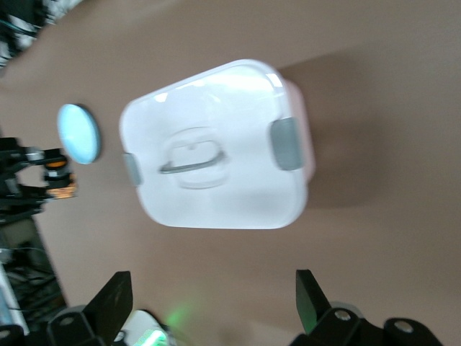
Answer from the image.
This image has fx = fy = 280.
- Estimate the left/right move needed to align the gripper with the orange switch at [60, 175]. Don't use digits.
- twenty-five centimetres to the left
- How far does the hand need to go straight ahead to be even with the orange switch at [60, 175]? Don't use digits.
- twenty-seven centimetres
